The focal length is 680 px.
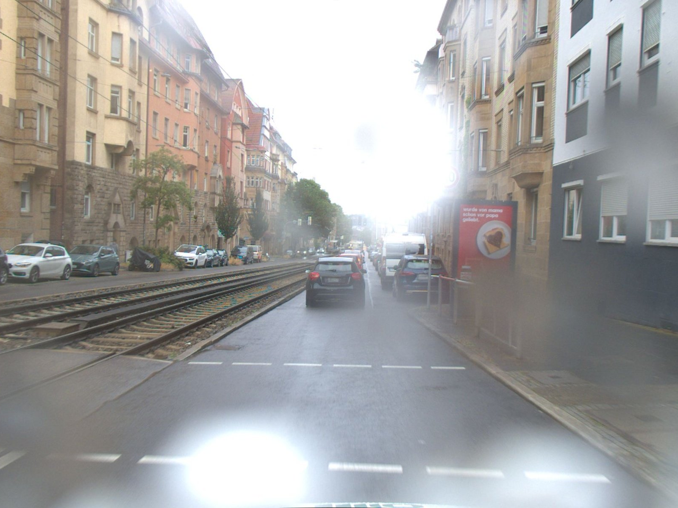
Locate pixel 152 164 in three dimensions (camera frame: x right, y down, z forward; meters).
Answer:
(-12.54, -5.73, 45.85)

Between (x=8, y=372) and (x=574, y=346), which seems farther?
(x=574, y=346)

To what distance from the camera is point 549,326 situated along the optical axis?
13483 mm

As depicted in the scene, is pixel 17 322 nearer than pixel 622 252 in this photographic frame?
Yes

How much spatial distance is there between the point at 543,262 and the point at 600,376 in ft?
48.8

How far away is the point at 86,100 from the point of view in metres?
41.4

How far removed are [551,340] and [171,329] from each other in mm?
7529

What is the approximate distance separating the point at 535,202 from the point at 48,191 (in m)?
25.7

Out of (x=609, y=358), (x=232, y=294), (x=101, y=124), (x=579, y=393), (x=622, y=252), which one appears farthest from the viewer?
(x=101, y=124)

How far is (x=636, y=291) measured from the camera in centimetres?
1469

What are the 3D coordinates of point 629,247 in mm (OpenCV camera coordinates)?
(6391, -128, 15102)

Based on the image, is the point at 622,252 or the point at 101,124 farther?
the point at 101,124

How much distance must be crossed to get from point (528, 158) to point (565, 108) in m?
2.75

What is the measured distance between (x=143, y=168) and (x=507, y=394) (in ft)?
131

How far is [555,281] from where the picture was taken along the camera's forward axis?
2094 centimetres

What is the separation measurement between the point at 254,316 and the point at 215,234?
64322mm

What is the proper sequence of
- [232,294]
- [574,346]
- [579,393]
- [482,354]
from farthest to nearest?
[232,294], [574,346], [482,354], [579,393]

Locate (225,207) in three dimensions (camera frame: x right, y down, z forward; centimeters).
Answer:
(-1130, -443, 6774)

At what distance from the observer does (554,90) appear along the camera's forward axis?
21.9 meters

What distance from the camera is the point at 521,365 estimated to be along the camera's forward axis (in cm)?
877

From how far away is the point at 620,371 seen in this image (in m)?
8.13

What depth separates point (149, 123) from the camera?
53131 millimetres

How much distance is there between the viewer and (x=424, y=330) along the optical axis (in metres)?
13.4
